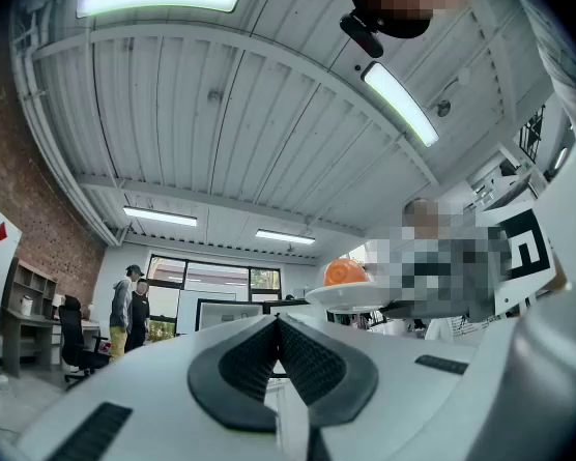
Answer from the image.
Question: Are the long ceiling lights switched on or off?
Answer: switched on

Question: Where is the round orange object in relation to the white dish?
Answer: The orange object is on the white dish.

Question: Is the plate located at (356, 294) more distant from the camera than 0.33 m? Answer yes or no.
Answer: No

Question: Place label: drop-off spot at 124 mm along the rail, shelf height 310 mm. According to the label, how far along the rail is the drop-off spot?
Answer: The drop-off spot is at 124 mm along the rail.

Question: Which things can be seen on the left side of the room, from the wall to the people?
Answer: brick wall, desk with shelves, black office chair, two standing people

Question: How far would I have to move to get from the plate located at (356, 294) to the spot at pixel (256, 278) in a straight line? Report lengths in m. Reply in plain English.
Answer: It's about 4.25 m.

Question: Which is closest to the camera between the spot at pixel (391, 173) and the spot at pixel (189, 142)? Reply in plain English.
Answer: Pretty sure it's the spot at pixel (189, 142).

